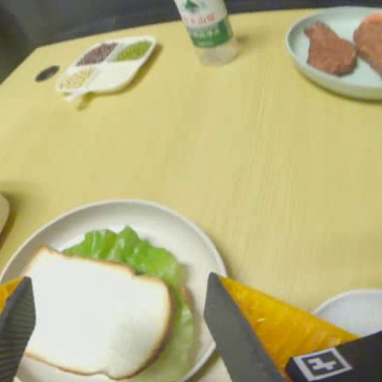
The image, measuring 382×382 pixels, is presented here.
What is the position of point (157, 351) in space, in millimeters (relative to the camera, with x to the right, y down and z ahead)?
(-17, 127, 211)

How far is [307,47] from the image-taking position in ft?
1.316

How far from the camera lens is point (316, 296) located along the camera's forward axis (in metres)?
0.236

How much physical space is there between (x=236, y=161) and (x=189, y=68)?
0.217 meters

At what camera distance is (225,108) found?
38.9 cm

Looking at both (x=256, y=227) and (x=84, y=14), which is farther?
(x=84, y=14)

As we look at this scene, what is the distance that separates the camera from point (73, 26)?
731mm

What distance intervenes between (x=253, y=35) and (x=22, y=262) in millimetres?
484

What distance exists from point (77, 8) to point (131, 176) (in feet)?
1.993

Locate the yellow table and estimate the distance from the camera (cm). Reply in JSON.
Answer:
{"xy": [335, 182], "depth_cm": 28.8}

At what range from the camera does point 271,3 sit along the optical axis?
0.571 metres

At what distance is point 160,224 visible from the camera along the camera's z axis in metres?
0.293

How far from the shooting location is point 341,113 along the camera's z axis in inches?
13.27

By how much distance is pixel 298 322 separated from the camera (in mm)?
110

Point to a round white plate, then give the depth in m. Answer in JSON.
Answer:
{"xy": [178, 229], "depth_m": 0.285}

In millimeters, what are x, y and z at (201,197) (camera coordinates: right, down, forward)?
(10, 7, 321)

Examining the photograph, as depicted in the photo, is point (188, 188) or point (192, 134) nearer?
point (188, 188)

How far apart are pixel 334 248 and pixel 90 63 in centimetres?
49.4

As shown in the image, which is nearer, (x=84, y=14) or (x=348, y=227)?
(x=348, y=227)
